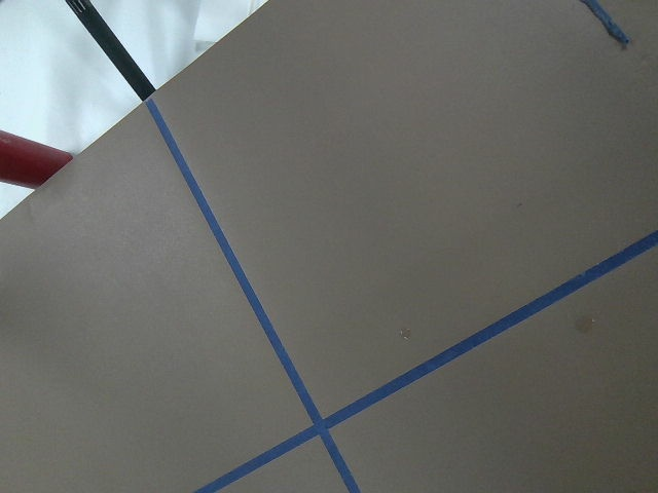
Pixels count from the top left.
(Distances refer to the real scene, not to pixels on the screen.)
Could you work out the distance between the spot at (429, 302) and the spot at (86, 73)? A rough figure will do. 24 in
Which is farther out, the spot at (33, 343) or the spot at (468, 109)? the spot at (33, 343)
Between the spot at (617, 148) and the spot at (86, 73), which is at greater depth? the spot at (86, 73)
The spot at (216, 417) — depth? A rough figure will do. 19 in
